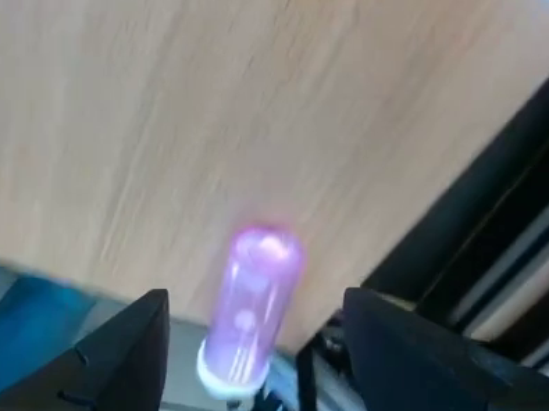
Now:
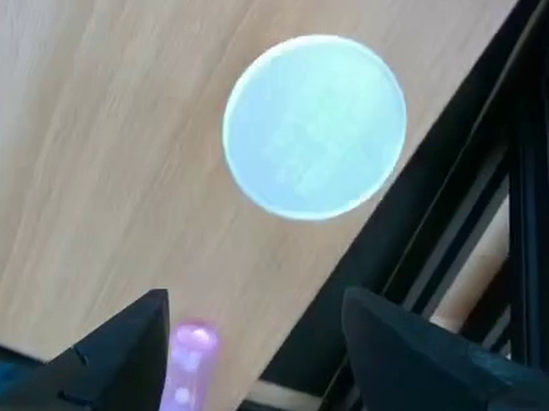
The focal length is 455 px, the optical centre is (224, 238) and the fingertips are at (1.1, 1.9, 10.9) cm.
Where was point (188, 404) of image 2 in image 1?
[254, 330]
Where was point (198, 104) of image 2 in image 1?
out of view
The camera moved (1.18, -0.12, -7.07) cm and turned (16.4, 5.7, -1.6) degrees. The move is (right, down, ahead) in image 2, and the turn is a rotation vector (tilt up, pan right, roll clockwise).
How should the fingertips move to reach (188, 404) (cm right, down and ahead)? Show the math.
In image 1: (254, 330)
Lens distortion: small
Corrected for the turn = (254, 330) rotated by (-16.4, -5.7, 1.6) degrees = (204, 478)
Disparity in y = 478 - 404 = 74 px
Pixels from centre = 478 - 238 = 240 px
Depth = (focal length * move down - pixels from centre * move ahead) / disparity = (455 * (-0.12) - 240 * (-7.07)) / 74 = (-54.6 - (-1696.8)) / 74 = 1642.2 / 74 = 22.2 cm
Right of the camera = (x - centre x) * depth / focal length = (188 - 224) * 22.2 / 455 = -1.8 cm
Down from the camera = (y - centre y) * depth / focal length = (404 - 238) * 22.2 / 455 = 8.1 cm
From the fingertips = (right, down, depth) - fingertips = (-1.8, 8.1, 22.2) - (1.1, 1.9, 10.9) = (-2.9, 6.2, 11.3) cm
Between the fingers? no
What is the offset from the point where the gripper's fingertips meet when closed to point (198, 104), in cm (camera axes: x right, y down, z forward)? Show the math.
In image 1: out of view, so can't triangulate
Depth by eye ≈ 17.7 cm
Right of the camera = (x - centre x) * depth / focal length = (198 - 224) * 17.7 / 455 = -1.0 cm
Down from the camera = (y - centre y) * depth / focal length = (104 - 238) * 17.7 / 455 = -5.2 cm
From the fingertips = (right, down, depth) - fingertips = (-1.0, -5.2, 17.7) - (1.1, 1.9, 10.9) = (-2.1, -7.1, 6.8) cm
Between the fingers? no
